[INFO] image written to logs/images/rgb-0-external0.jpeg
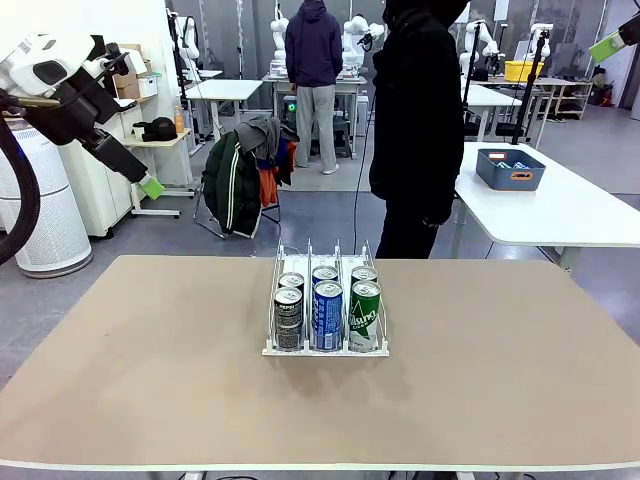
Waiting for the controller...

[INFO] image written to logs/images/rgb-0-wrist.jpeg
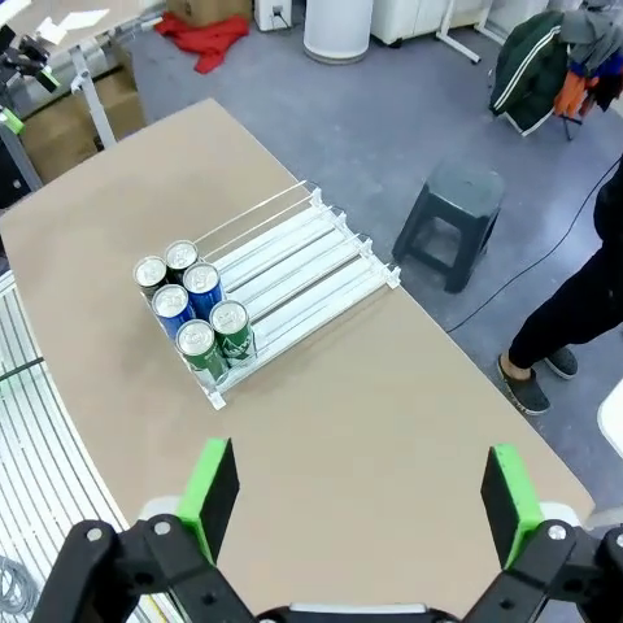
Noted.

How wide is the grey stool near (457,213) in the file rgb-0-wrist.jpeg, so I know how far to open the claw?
29.7 centimeters.
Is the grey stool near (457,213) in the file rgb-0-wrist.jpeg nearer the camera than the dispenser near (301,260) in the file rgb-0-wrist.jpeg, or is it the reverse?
The dispenser.
